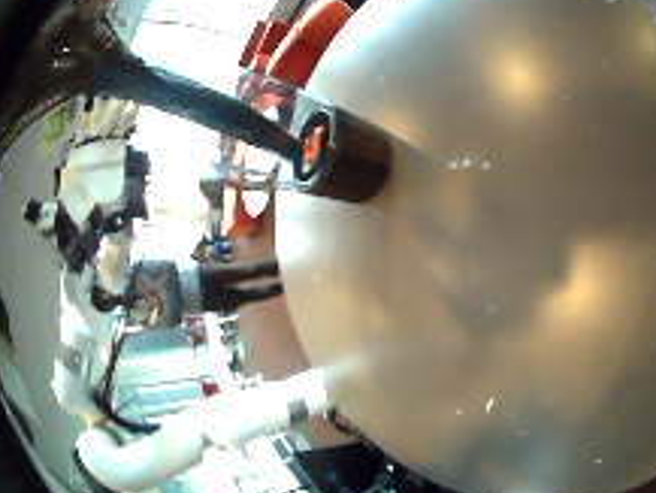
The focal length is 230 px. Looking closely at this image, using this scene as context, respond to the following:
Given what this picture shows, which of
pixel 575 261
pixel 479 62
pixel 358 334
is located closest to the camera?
pixel 575 261

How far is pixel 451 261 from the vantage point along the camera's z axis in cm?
20.4

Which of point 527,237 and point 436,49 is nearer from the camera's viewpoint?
point 527,237

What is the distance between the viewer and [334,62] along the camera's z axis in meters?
0.41

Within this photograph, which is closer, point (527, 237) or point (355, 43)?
point (527, 237)

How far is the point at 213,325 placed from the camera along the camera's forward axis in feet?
15.38

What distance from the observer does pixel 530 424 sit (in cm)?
11.8

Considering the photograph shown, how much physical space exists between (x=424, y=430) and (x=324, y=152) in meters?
0.36

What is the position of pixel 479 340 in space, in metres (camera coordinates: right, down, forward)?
(0.141, 0.093, 0.175)

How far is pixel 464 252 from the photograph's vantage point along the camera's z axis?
0.19 meters

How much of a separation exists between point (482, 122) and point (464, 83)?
0.194 feet

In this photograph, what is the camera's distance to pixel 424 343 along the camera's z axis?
0.751ft

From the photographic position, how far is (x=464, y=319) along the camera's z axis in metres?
0.19

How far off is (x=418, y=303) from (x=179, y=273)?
5.133ft

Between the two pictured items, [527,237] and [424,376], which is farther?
[424,376]

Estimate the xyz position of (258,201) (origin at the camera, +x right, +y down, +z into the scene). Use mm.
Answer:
(-555, -352, 1789)

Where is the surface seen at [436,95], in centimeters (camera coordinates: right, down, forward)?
(11.8, -18.1, 21.5)

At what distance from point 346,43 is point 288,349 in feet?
8.78

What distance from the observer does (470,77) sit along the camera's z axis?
17.8 cm

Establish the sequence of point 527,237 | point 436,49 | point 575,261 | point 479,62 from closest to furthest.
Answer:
point 575,261 < point 527,237 < point 479,62 < point 436,49

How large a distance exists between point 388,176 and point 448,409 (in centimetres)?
29.6

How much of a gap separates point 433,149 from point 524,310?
0.19 meters

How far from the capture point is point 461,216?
196 millimetres
